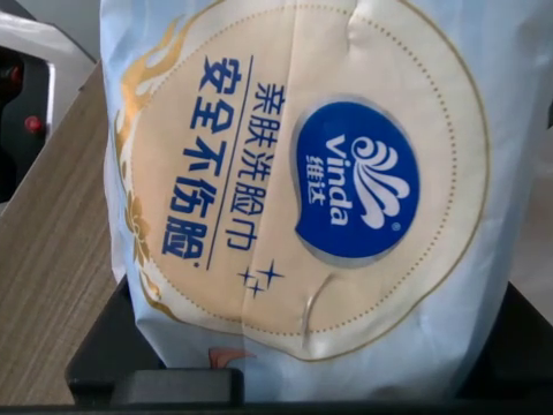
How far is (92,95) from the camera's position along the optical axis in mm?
216

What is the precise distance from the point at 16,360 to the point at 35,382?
1.5cm

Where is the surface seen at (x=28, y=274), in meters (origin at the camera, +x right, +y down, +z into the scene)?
(-0.132, 0.036, 0.194)

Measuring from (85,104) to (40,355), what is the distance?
0.459ft

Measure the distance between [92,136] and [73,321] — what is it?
0.10 metres

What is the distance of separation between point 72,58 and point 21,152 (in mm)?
215

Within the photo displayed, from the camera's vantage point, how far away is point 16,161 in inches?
28.28

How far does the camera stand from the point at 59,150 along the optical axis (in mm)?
205

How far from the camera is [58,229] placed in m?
0.20

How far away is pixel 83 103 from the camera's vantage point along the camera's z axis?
214mm

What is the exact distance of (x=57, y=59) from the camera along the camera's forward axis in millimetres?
730

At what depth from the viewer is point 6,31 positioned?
716 millimetres

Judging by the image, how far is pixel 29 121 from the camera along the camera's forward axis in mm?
708

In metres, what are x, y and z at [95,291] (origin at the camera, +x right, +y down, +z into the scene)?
(-0.099, 0.046, 0.202)

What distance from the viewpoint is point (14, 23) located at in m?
0.72

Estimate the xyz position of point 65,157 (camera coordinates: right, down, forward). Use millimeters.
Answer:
(-118, -28, 206)
